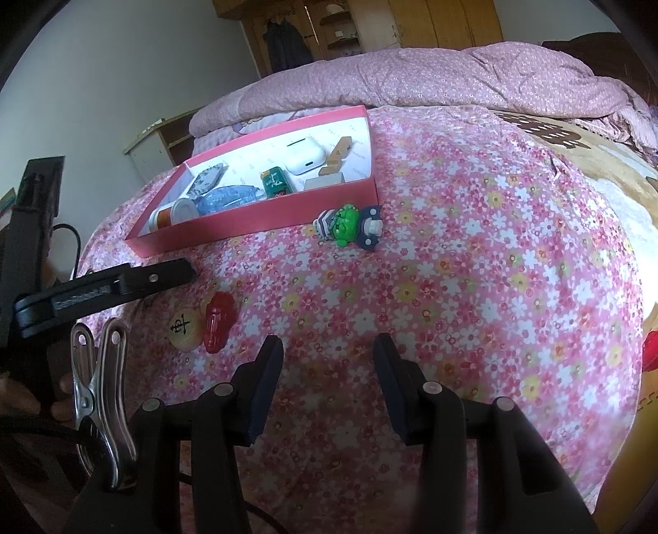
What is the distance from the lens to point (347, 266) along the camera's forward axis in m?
0.16

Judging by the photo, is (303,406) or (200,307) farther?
(200,307)

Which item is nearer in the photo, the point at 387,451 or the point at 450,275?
the point at 387,451

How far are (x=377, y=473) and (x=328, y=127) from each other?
1.100 feet

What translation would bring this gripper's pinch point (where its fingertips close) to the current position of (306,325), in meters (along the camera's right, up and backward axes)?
(-0.014, 0.009, -0.013)

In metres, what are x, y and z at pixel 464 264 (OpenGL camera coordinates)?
(0.080, 0.007, -0.133)

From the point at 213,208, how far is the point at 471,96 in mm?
651

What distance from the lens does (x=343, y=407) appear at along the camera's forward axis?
4.28 inches

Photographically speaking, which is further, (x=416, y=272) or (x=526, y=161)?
(x=526, y=161)

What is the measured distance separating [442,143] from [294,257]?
16.5 cm

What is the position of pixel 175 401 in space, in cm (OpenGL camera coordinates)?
(-10.1, -8.3, -13.0)

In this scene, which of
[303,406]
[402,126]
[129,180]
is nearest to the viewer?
[303,406]

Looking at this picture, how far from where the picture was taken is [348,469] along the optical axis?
0.292ft

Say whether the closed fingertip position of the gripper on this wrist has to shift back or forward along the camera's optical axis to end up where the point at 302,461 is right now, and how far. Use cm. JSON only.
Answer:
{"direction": "back", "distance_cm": 3.3}

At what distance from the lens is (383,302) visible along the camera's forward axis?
0.448 feet

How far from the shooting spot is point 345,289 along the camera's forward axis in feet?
0.49

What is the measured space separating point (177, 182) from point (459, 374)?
1.314 feet

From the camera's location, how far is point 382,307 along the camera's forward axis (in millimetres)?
135

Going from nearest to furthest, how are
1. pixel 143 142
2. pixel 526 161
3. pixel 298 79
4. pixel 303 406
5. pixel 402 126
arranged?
pixel 303 406 → pixel 526 161 → pixel 402 126 → pixel 298 79 → pixel 143 142

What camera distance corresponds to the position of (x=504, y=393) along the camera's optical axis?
87mm

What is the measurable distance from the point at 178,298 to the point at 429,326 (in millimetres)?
190

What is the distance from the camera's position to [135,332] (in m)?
0.18

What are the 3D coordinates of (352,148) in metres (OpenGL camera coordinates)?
(0.025, 0.137, -0.245)

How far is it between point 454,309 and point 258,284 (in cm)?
12.5

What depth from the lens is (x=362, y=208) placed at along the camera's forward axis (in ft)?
0.57

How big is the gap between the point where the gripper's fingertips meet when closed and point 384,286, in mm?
46

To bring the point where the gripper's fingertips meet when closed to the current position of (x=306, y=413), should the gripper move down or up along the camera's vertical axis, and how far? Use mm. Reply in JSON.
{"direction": "down", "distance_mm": 31}
